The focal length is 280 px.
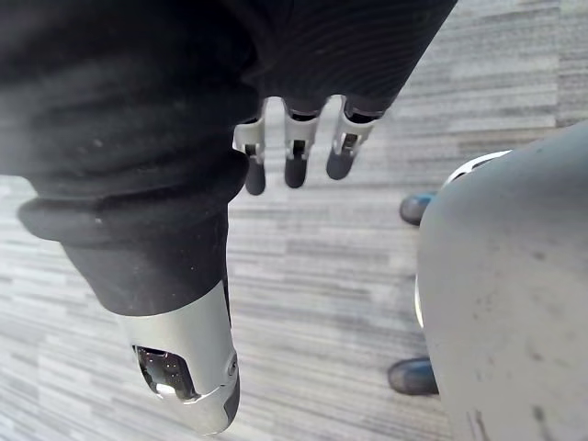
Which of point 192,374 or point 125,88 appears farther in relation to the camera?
point 192,374

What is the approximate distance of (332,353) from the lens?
0.563m

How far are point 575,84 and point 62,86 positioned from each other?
682 mm

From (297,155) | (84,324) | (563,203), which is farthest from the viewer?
(84,324)

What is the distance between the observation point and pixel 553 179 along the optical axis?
0.113 meters

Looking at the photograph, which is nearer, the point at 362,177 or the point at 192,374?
the point at 192,374

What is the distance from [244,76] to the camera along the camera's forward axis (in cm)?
6.5

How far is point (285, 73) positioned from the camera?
8.3 cm

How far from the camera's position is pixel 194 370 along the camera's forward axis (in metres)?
0.080

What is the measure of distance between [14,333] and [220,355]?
4.321 ft

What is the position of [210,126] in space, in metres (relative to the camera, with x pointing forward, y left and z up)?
(0.055, 0.015, 0.021)

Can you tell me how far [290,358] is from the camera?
1.943 ft

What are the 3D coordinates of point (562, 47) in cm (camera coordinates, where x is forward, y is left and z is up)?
(44.6, -46.2, 30.8)

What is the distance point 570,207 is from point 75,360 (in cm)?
111.2

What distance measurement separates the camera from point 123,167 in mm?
50

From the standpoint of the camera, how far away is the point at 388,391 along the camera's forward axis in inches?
20.55

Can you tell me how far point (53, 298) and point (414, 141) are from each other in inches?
44.14

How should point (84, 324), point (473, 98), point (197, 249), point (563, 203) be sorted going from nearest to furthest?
1. point (197, 249)
2. point (563, 203)
3. point (473, 98)
4. point (84, 324)

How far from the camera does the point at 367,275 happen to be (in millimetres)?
544

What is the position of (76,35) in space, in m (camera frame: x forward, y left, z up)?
(0.038, 0.029, 0.027)

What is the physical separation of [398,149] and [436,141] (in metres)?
0.066

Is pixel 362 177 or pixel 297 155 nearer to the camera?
pixel 297 155

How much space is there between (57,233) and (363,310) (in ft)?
1.811
